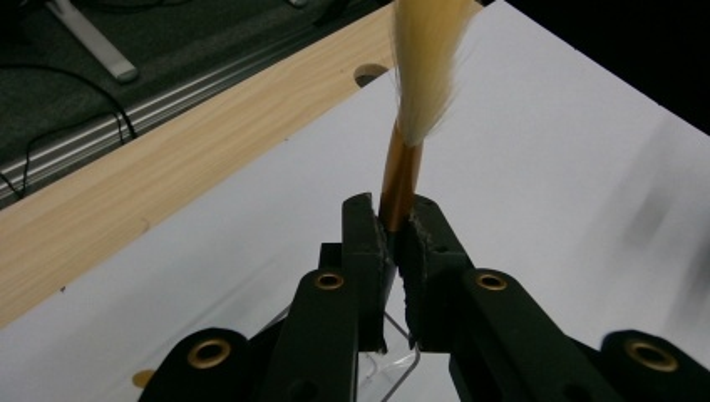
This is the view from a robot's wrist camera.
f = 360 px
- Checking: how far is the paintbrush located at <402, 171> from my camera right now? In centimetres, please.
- Approximately 8.9 centimetres.
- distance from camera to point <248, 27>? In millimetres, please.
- Approximately 1360 millimetres.
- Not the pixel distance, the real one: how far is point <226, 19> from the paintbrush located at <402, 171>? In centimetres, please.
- Approximately 152.6 centimetres.
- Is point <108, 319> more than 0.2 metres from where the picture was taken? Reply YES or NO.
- YES.
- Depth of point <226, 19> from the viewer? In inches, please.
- Approximately 53.6 inches.
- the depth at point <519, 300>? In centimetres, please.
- Approximately 6.6 centimetres.
